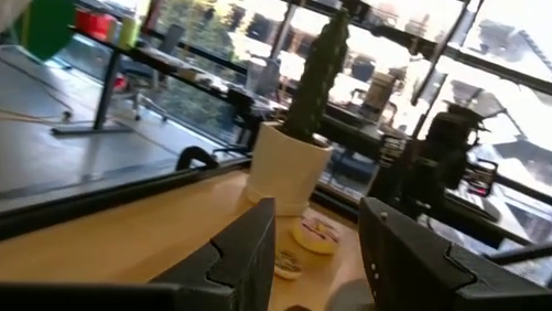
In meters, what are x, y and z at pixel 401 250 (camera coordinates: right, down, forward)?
(0.027, 0.020, 0.076)

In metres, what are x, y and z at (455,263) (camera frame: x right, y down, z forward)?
(0.033, 0.020, 0.065)

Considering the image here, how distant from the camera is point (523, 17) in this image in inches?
87.01

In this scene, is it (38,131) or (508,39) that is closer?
(38,131)

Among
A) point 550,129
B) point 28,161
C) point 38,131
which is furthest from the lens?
point 550,129

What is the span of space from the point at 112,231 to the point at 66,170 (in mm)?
1470

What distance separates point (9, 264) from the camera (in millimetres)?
321

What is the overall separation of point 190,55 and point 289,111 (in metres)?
2.69

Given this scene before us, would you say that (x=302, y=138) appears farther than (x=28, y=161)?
No

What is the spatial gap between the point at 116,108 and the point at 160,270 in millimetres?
2180

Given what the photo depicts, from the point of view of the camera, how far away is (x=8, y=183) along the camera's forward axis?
142.4 cm

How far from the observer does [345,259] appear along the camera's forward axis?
23.33 inches

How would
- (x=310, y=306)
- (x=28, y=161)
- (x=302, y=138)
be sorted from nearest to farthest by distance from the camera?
(x=310, y=306) < (x=302, y=138) < (x=28, y=161)

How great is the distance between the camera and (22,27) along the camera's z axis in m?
2.33

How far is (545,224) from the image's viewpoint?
89.48 inches

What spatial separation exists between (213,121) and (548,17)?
2.42 metres

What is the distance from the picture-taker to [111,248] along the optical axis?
15.56 inches

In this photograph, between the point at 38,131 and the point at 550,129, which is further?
the point at 550,129

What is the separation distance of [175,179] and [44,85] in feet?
8.18

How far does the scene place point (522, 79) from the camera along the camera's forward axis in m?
2.25

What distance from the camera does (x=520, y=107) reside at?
2.29m

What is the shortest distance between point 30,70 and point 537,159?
12.045 feet

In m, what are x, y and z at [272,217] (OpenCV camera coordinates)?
(-0.001, 0.016, 0.093)
